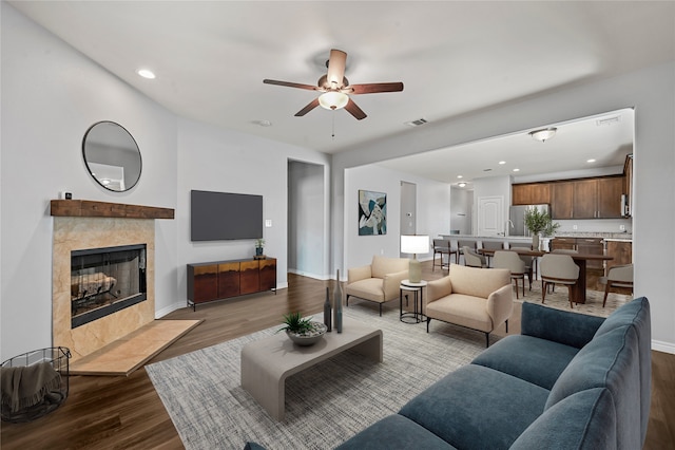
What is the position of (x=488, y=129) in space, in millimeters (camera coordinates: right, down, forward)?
(2115, -1334, 4023)

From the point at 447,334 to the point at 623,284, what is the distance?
2.78m

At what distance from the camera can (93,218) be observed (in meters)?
2.91

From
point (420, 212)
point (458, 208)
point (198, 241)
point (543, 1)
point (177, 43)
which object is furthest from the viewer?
point (458, 208)

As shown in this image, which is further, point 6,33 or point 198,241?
point 198,241

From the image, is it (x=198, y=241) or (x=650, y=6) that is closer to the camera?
(x=650, y=6)

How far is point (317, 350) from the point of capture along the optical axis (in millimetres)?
2170

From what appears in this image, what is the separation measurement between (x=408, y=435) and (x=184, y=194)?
14.5 feet

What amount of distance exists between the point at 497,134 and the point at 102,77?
477 cm

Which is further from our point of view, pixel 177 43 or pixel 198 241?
pixel 198 241

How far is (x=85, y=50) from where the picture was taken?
275 centimetres

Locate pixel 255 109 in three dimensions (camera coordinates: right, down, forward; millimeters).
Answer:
(-1151, -1626, 4055)

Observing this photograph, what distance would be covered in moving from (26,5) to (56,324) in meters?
2.58

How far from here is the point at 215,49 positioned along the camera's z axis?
2.69 meters

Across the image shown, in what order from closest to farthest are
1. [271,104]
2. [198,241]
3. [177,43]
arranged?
1. [177,43]
2. [271,104]
3. [198,241]

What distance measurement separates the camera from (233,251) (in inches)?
199

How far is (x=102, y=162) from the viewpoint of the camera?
10.2 ft

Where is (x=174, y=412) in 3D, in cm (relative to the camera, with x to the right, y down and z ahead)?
(-114, 130, 201)

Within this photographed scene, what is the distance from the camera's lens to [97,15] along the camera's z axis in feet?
7.52

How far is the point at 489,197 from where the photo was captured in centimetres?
909

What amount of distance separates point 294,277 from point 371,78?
4.74m

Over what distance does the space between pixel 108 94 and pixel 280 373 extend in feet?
11.3

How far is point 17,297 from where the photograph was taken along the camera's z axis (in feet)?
7.42
